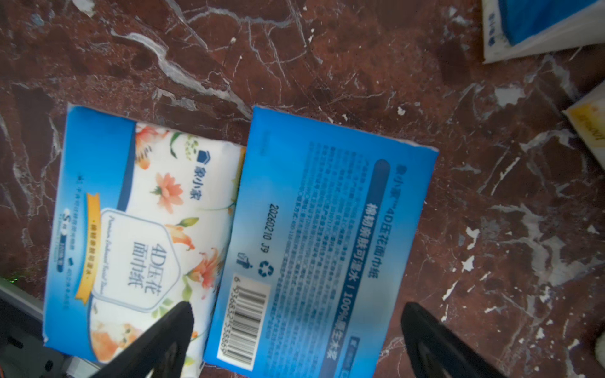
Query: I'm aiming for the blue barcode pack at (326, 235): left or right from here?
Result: Right
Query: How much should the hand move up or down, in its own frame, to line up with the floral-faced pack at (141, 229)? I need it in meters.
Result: Up by 0.026 m
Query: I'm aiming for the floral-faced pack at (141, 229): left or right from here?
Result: Left
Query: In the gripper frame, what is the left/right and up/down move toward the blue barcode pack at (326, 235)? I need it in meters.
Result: Right by 0.014 m / up by 0.026 m
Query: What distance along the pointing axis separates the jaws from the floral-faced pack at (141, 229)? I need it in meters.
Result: 0.021 m
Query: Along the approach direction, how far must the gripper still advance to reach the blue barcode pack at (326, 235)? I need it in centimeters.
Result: 1.7 cm
